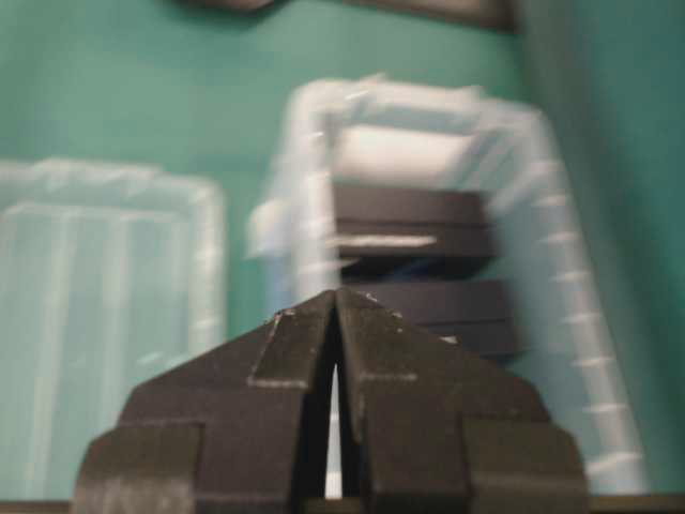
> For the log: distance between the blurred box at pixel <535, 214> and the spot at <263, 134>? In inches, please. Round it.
Close to 11 inches.
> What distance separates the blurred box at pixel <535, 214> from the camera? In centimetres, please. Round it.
It's roughly 49 centimetres from the lens.
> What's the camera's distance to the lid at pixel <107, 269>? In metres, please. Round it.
Estimated at 0.54 metres.
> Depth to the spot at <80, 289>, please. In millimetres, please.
It's about 526 millimetres away.
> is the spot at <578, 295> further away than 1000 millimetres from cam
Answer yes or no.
No.
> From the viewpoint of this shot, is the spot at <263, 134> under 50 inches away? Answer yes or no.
Yes.
